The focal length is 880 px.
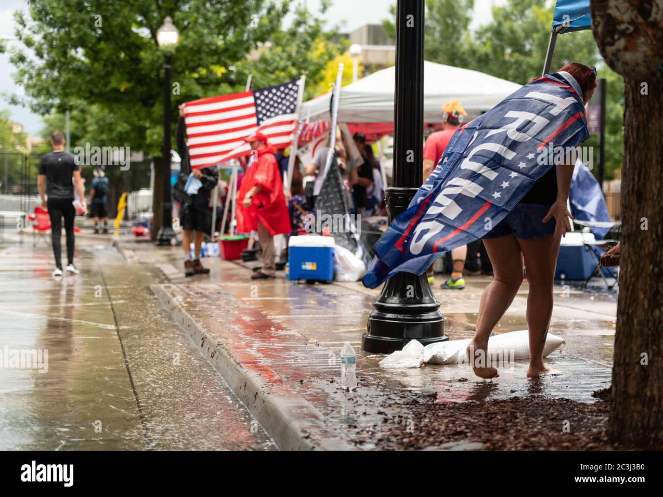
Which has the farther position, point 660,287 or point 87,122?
point 87,122

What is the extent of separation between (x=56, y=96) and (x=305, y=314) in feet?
52.7

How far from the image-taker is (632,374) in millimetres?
3785

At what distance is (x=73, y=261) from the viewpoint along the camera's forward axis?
16.3 meters

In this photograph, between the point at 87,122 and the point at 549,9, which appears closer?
the point at 87,122

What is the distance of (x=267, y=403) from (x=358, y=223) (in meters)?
8.36

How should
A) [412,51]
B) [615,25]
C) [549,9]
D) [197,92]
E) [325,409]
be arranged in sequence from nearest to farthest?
[615,25] < [325,409] < [412,51] < [197,92] < [549,9]

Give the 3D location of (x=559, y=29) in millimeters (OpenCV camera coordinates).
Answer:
(1776, -1705, 6837)

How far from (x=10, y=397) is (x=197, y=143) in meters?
8.99

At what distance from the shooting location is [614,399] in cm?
386

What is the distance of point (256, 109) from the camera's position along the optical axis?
47.5 ft

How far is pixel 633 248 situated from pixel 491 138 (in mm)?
1440

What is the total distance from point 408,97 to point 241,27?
656 inches

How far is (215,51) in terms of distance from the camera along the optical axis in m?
22.0

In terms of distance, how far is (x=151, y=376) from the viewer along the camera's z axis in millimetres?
6357

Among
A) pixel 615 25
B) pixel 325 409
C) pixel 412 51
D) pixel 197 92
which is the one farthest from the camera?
pixel 197 92

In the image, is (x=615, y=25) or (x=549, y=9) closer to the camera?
(x=615, y=25)

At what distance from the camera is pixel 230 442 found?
4595 millimetres

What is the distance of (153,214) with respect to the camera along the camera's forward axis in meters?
23.2

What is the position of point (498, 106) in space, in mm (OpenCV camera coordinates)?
(980, -832, 5147)

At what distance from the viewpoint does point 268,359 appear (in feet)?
20.4

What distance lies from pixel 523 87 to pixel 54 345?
4480mm
